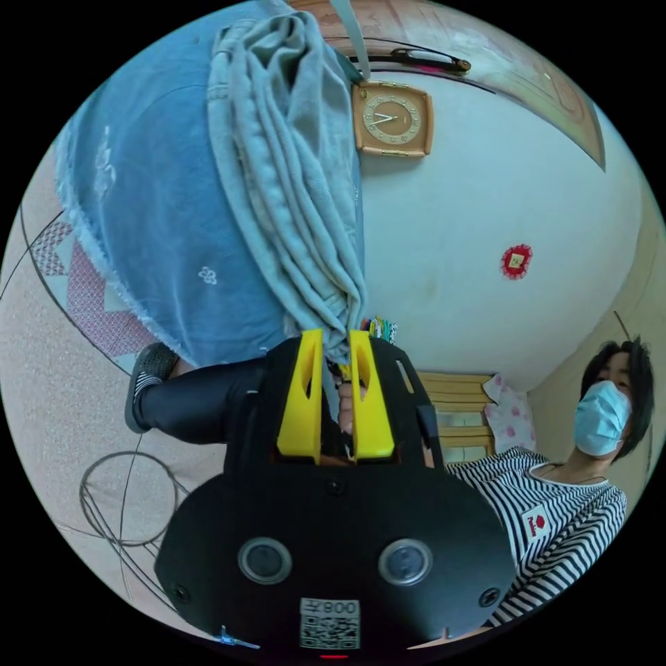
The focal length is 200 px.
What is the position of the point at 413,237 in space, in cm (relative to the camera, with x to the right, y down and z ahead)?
(63.1, -83.5, 141.0)

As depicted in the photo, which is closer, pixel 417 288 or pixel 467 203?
pixel 467 203

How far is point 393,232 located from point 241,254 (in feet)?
5.063

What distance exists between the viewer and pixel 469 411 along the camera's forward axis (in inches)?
95.81

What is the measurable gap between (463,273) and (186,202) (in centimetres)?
199.5

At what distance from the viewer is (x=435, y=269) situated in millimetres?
1588

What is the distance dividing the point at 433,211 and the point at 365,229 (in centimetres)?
56.3

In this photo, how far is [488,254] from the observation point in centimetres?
132.5

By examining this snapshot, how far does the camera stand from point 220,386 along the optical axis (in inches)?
13.47

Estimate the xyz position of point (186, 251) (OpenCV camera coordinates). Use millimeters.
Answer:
(-194, -114, 194)

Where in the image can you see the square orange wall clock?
(392,119)

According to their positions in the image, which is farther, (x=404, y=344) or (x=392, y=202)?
(x=404, y=344)

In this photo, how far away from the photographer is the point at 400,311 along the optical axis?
2093 millimetres

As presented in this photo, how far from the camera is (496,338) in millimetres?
2073

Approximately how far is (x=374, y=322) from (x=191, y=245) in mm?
1817

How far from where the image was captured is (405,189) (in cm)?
112.1

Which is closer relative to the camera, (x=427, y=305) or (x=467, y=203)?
(x=467, y=203)

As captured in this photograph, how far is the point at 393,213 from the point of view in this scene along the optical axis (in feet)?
4.247
